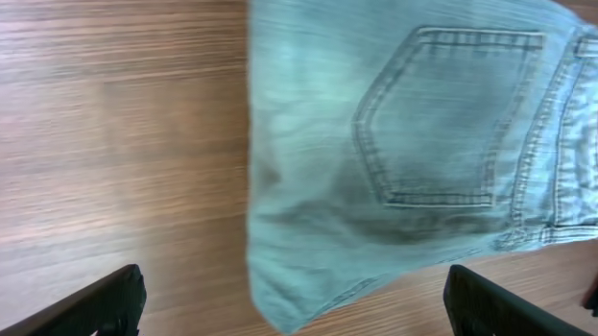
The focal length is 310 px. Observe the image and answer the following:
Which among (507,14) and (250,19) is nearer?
(250,19)

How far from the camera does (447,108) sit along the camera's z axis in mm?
244

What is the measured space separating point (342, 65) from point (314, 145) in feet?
0.19

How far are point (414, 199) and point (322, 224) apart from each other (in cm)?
8.2

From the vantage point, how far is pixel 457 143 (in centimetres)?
25.9

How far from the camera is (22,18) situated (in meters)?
0.15

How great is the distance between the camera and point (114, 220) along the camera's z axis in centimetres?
20.8

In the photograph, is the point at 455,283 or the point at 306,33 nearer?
the point at 455,283

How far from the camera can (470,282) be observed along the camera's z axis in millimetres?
82

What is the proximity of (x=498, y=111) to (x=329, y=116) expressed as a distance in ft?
0.49

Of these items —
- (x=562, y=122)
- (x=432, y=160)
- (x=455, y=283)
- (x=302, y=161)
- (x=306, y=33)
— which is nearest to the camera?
(x=455, y=283)

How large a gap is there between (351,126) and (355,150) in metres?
0.02

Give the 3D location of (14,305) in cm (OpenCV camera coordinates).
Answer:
(-19.4, 9.4, 21.0)

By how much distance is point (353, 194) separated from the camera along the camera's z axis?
0.813ft

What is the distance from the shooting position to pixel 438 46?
0.729 feet

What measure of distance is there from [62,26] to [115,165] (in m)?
0.08

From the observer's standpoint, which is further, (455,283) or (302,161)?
(302,161)

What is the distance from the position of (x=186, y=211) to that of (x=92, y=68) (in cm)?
10.6

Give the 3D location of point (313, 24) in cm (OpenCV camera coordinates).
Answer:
(0.9, -8.9, 19.4)

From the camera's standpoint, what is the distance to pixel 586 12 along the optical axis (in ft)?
0.87

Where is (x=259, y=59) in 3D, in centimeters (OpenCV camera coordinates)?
(-2.5, -6.8, 19.5)

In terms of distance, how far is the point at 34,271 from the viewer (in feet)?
0.67

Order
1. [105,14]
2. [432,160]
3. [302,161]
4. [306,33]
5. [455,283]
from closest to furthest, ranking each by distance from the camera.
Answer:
[455,283] → [105,14] → [306,33] → [302,161] → [432,160]
